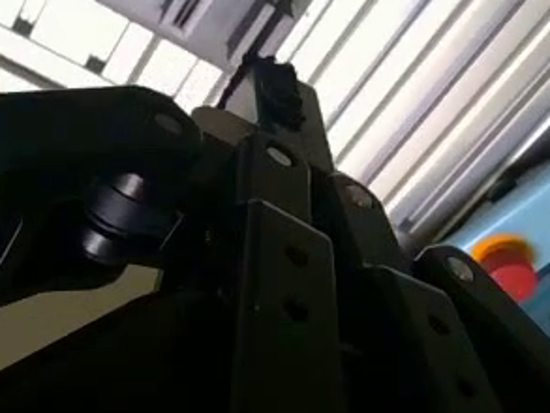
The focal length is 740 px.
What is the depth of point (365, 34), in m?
0.368
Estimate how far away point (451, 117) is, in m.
0.393
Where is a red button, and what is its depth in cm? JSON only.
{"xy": [507, 263], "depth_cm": 37.3}
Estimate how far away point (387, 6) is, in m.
0.360
